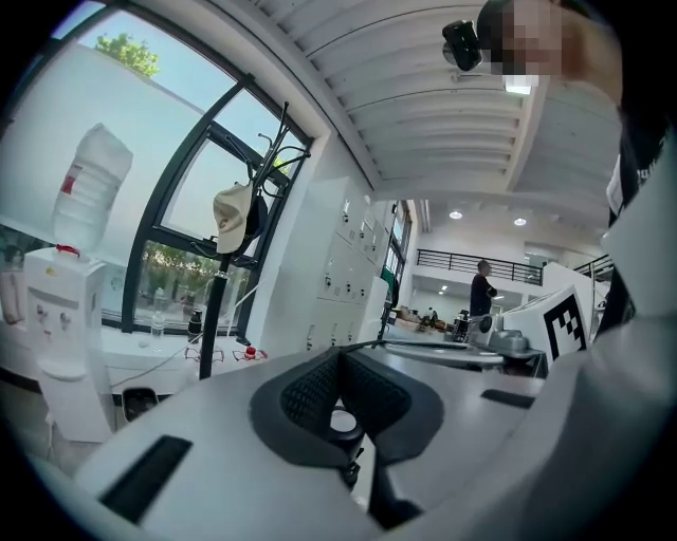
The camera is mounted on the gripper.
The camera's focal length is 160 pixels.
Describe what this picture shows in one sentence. A fisheye view over a grey and black gripper shows a bright white room with a water dispenser, a stand with hats by large windows, white lockers and people in the space.
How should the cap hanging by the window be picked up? Grip it gently by the brim and lift it clear of the hook without pulling the stand over.
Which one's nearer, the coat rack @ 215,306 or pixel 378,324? The coat rack @ 215,306
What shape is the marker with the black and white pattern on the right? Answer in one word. Square
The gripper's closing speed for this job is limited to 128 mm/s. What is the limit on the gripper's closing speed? The gripper's closing speed is limited to 128 mm/s.
